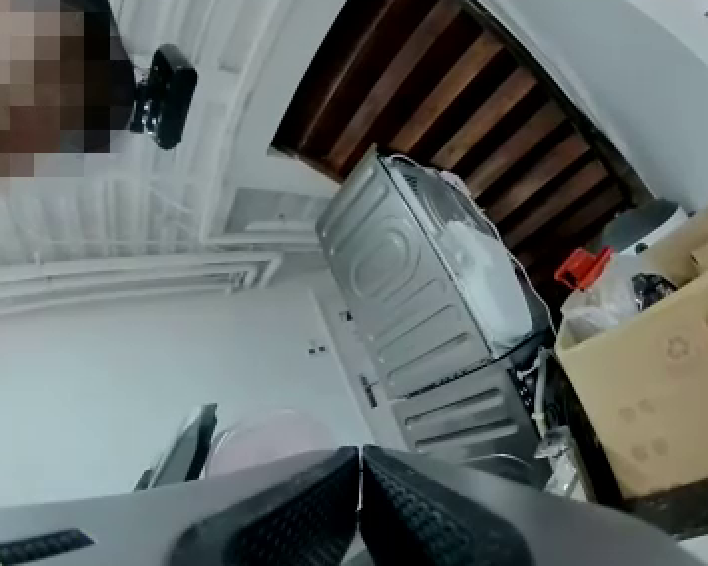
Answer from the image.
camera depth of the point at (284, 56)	4 ft
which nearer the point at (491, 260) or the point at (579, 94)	the point at (491, 260)
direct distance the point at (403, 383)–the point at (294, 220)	6 ft
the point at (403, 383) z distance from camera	3 ft
